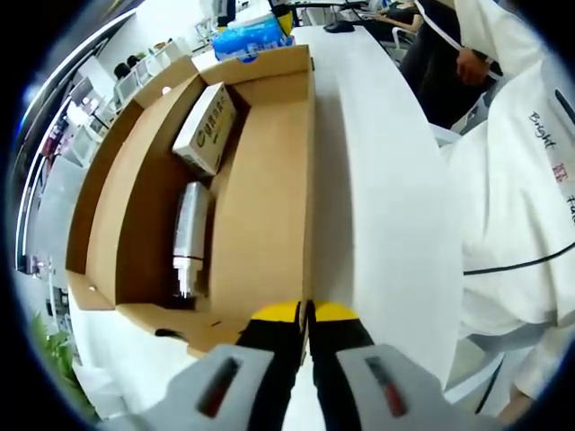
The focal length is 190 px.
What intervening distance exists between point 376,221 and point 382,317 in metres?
0.09

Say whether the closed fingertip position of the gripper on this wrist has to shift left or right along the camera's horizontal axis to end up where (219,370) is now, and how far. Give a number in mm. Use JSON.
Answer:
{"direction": "left", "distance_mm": 24}

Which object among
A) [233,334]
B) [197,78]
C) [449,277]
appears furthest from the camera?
[197,78]

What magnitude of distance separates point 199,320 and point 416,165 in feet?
0.89

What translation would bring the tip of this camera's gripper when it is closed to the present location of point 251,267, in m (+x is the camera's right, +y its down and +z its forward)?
(-0.044, -0.005, 0.050)

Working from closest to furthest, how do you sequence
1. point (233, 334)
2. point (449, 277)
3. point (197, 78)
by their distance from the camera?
point (233, 334) → point (449, 277) → point (197, 78)

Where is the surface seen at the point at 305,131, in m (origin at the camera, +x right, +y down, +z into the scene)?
(0.007, -0.106, 0.213)

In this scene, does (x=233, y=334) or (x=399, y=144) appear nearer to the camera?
(x=233, y=334)

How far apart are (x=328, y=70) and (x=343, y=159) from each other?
0.21 meters

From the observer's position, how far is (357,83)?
23.6cm

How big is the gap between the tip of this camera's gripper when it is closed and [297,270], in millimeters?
42

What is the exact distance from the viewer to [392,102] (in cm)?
21.5

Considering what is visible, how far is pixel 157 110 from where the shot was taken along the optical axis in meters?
0.17

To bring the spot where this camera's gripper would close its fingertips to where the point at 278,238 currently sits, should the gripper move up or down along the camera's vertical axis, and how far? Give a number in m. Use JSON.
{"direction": "up", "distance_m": 0.032}

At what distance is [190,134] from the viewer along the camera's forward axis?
0.518 feet

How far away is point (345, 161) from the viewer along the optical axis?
195mm

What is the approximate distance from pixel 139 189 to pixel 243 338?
15.5cm

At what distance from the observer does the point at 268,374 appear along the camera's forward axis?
45mm

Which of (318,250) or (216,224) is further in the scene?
(216,224)

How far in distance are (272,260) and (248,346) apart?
11.3cm

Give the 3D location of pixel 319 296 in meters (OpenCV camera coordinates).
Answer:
(0.018, 0.069, 0.158)

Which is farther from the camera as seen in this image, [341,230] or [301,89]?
[301,89]

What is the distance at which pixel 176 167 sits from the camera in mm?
171

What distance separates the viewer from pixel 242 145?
0.22m

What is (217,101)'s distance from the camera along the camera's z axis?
0.19m

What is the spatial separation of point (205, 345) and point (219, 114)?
24.0cm

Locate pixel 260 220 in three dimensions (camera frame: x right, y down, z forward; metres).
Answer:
(-0.038, 0.001, 0.187)
